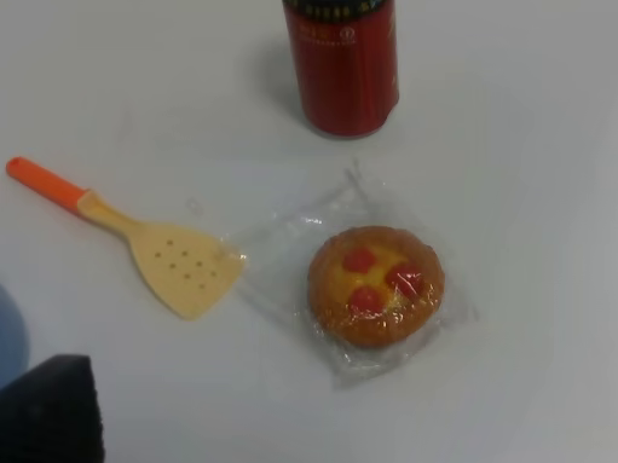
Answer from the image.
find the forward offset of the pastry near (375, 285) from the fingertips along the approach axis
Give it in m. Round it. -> 0.24
